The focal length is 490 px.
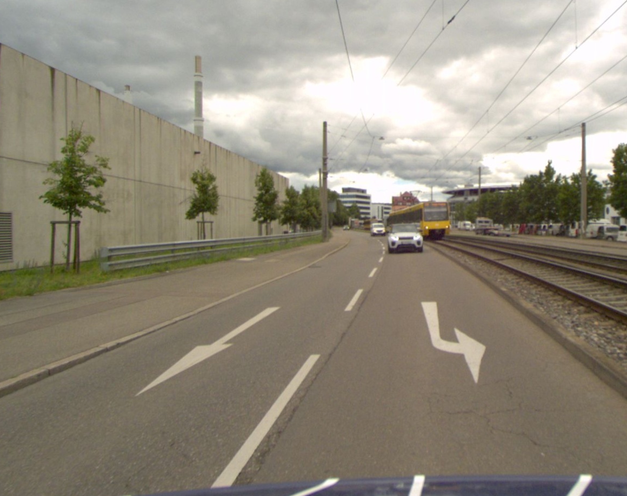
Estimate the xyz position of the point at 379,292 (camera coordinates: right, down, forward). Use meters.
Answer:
(1.70, 1.08, 11.92)

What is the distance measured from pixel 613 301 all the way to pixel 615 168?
32220mm

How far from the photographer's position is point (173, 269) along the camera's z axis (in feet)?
61.7

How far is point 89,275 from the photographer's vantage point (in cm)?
1799

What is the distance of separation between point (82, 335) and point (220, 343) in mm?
2378

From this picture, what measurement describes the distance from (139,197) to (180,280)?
1218 centimetres

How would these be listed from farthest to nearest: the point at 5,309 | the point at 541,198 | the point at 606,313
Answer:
the point at 541,198
the point at 5,309
the point at 606,313

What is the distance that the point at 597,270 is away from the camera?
42.6 ft

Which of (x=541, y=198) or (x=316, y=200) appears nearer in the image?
(x=541, y=198)

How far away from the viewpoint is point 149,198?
28.0m

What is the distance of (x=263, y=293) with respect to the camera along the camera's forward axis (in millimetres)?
13590

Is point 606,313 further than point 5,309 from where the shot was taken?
No

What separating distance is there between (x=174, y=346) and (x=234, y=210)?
34524 mm

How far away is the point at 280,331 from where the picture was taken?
27.3ft

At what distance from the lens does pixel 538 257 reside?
61.2 ft

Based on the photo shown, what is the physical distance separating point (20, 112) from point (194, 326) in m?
13.6

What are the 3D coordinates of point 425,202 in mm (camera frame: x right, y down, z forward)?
(10749, -4202, 44516)

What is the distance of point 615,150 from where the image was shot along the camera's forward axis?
3507cm

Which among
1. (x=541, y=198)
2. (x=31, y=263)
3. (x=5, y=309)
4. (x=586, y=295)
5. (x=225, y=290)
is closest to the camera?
(x=586, y=295)

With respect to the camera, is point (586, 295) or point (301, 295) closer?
point (586, 295)

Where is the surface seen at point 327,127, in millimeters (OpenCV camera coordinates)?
(1735, -11034, 45713)

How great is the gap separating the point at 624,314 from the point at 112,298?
10896 mm

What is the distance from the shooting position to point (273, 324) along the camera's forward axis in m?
9.01
